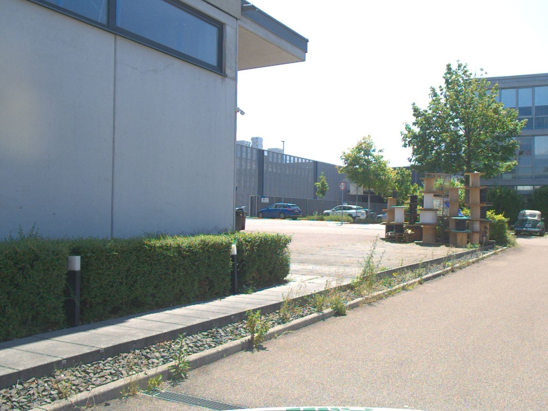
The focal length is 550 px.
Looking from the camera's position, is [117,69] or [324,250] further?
[324,250]

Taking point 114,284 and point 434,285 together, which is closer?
point 114,284

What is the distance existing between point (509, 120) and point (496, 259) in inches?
795

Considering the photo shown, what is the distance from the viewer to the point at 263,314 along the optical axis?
727cm

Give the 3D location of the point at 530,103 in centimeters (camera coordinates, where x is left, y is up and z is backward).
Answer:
(-1966, 749, -4151)

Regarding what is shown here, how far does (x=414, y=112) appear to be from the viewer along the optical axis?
35.7 metres

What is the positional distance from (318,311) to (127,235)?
300cm

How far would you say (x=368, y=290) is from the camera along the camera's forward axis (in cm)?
950

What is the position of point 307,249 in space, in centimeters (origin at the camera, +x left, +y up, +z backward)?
(-111, -138, -1809)

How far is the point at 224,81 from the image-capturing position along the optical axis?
1037 cm

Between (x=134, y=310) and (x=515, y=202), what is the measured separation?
36134 millimetres

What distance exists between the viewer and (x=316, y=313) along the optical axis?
7831 mm

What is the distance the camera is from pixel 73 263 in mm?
6059

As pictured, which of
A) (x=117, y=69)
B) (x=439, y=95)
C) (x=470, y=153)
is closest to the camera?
(x=117, y=69)

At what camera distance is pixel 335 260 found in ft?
47.4

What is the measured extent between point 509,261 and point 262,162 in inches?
2461

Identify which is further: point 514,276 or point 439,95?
point 439,95

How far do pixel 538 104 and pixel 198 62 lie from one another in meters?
38.4

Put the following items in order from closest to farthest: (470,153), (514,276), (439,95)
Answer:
1. (514,276)
2. (470,153)
3. (439,95)

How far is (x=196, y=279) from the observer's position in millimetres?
7716

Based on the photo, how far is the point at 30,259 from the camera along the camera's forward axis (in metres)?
5.57

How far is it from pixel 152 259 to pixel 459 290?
636cm

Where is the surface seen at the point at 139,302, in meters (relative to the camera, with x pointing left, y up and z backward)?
(1.69, -1.17, -7.05)
